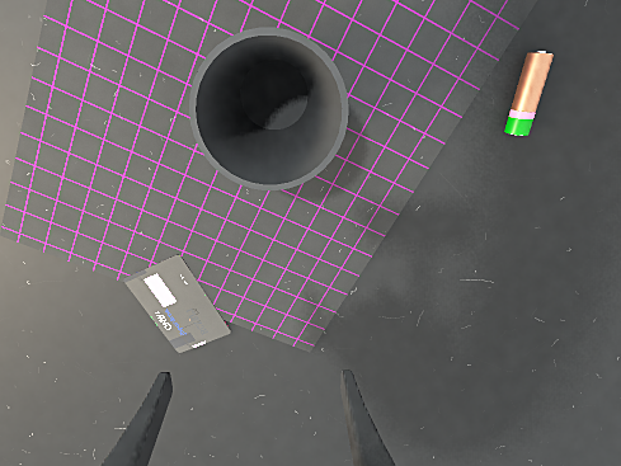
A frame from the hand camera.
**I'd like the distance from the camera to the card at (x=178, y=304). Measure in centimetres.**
31.3 centimetres

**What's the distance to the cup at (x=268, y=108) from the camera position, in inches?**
9.7 inches

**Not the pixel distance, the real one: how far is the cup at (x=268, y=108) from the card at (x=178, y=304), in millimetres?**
177 millimetres

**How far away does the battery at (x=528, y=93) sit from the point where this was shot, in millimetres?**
245 millimetres

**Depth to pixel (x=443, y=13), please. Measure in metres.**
0.232 metres

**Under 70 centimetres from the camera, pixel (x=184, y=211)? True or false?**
true

